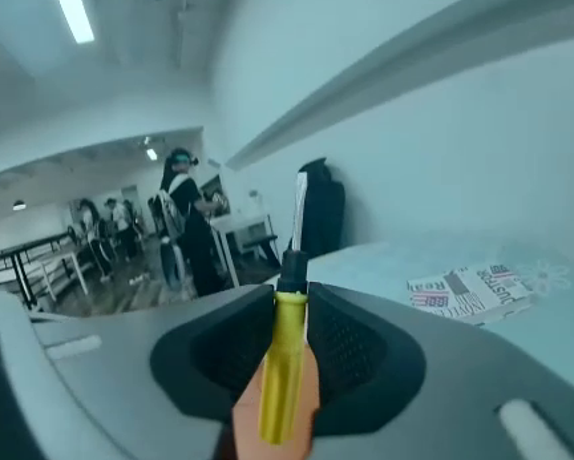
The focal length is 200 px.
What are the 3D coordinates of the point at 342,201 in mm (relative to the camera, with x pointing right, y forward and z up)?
(274, 965, 137)

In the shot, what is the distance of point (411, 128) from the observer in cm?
64.6

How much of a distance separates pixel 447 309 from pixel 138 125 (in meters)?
3.38

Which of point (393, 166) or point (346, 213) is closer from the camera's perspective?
point (393, 166)

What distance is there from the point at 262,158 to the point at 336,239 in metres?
1.25

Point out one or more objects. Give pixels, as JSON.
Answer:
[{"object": "screwdriver", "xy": [283, 367]}]

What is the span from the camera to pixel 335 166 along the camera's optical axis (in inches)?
43.31

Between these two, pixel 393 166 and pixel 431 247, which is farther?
pixel 393 166

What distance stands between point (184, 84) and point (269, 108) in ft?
7.16

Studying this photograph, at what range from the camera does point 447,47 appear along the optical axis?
384 mm

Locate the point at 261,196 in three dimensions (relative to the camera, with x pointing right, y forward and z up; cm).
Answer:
(-29.7, 224.4, 38.0)

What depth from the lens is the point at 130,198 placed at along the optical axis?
173.71 inches

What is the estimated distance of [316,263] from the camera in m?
0.81

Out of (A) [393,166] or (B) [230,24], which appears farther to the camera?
(B) [230,24]

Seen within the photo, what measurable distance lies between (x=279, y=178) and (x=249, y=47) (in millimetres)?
1139

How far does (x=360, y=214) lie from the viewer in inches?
42.05

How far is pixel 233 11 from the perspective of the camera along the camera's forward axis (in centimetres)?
115.9

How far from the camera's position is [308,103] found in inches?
37.84
